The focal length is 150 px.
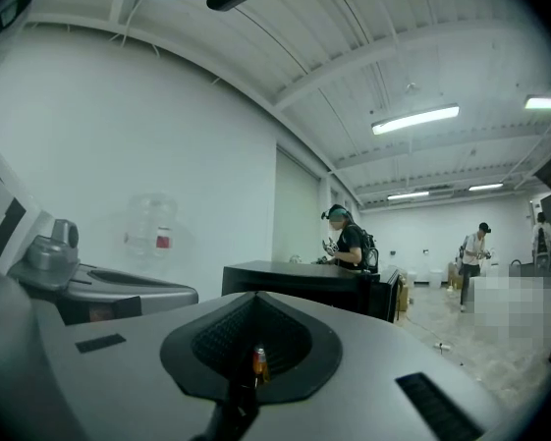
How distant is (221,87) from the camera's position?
3.705ft

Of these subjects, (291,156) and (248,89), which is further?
(291,156)

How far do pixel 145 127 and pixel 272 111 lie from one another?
1.33m

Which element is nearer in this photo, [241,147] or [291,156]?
[241,147]

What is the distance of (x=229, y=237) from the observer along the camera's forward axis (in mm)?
1154

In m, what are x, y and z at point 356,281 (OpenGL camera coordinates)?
(0.190, -0.142, -0.316)

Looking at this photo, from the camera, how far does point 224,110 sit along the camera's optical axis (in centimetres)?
115.9

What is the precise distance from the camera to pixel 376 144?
217.6 centimetres

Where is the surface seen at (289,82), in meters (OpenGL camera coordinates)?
(0.186, 1.512, -1.283)

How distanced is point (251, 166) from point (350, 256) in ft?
4.03

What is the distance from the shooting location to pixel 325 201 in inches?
110.39

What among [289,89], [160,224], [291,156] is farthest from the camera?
[291,156]

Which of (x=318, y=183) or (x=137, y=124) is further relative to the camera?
(x=318, y=183)

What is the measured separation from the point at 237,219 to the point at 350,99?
1.94 meters

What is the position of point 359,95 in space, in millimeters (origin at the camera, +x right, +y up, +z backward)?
(1045, 1471, -1343)

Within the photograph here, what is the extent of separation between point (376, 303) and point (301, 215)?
200.8 centimetres

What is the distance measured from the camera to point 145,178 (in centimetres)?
69.6

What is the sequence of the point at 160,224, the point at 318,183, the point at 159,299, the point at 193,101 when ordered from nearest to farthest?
the point at 159,299 → the point at 160,224 → the point at 193,101 → the point at 318,183

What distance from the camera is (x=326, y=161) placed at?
2500mm

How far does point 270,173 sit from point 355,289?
148.1 cm

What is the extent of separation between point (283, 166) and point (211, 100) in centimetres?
121.7

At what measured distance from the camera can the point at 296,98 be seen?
1309 mm

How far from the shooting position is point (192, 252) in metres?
0.92
